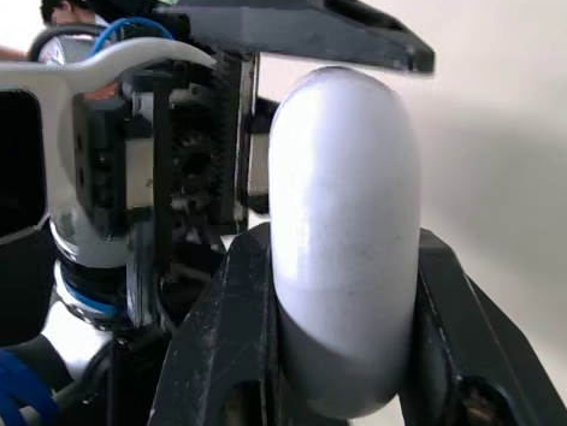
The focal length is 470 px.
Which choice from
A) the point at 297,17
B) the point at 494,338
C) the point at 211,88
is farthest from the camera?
the point at 211,88

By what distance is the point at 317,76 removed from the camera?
0.071 m

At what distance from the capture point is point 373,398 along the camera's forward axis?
68 mm

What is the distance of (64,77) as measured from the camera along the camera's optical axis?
126 millimetres

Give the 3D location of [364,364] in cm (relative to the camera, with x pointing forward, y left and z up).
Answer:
(6.6, -1.1, -2.1)

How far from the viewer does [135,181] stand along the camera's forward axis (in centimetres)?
12.9

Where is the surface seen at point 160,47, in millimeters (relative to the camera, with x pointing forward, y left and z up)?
(129, 35, 47)

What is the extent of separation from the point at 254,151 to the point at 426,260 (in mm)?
76

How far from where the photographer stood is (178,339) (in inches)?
2.48

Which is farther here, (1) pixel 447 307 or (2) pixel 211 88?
(2) pixel 211 88

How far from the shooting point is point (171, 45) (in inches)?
5.12

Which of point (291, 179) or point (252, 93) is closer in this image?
point (291, 179)

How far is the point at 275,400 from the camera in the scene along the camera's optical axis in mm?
59

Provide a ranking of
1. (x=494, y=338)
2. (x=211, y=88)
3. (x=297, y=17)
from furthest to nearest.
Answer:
(x=211, y=88), (x=297, y=17), (x=494, y=338)

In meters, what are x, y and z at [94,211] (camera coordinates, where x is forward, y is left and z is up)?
(0.134, 0.054, 0.001)

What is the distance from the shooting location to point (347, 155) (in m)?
0.061

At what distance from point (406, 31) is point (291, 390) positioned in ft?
0.206

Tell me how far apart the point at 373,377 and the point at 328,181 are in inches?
1.14

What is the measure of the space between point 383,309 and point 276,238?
1.8 centimetres

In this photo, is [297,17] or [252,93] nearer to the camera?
[297,17]

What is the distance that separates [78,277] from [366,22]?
0.661 ft

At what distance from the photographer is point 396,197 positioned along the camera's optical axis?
6.3cm
